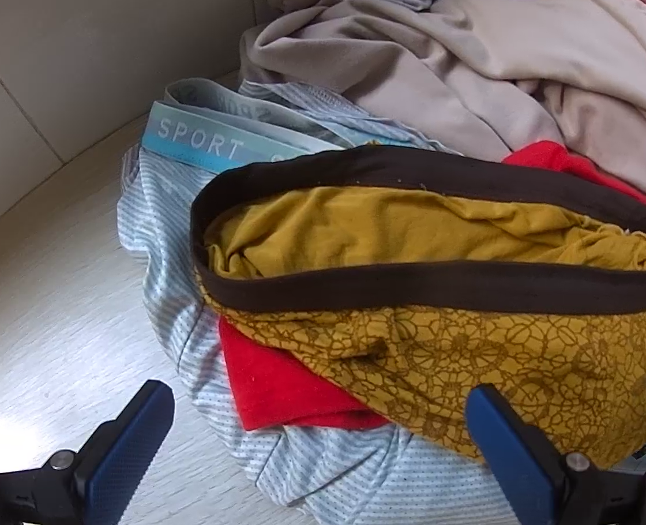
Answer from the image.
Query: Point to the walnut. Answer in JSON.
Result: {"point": null}
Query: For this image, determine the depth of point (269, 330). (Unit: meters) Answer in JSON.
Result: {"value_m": 0.157}
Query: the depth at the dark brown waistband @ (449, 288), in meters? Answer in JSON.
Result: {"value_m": 0.153}
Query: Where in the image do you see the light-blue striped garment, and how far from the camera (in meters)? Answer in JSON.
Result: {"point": [333, 495], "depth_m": 0.138}
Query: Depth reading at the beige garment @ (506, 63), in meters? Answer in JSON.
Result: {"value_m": 0.196}
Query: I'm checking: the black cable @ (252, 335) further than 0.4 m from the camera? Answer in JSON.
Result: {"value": null}
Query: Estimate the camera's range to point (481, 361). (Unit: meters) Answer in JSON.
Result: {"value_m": 0.150}
